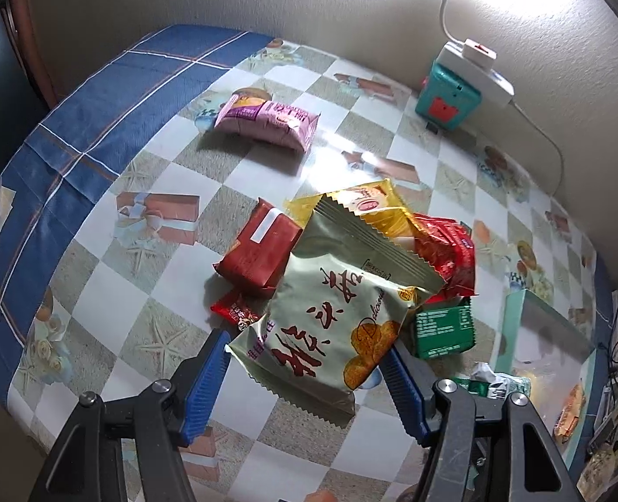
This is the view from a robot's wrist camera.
The point at (x=465, y=289) from the point at (x=157, y=91), distance (cm)? No need to be exact.
44 centimetres
Depth to the point at (x=157, y=91), please. Report lengths in cm. No need to be exact.
28 centimetres
Is the point at (x=529, y=261) located more distant from the camera compared to the point at (x=86, y=155)? Answer yes or no.
yes
